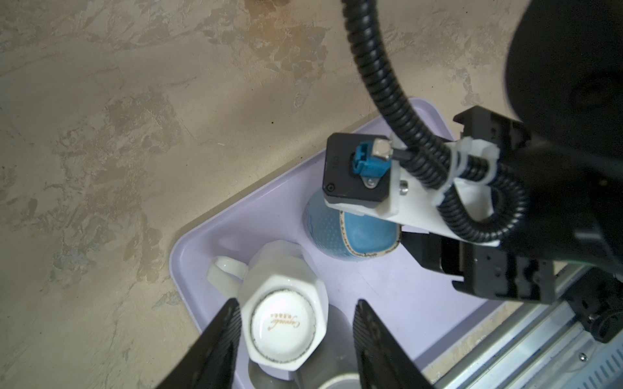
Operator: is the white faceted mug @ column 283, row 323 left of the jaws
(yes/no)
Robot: Yes
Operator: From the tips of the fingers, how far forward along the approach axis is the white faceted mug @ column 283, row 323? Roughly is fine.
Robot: Roughly 3 cm.
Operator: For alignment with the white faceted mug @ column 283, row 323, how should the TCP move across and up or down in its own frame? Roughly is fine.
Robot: 1 cm to the left, 5 cm down.
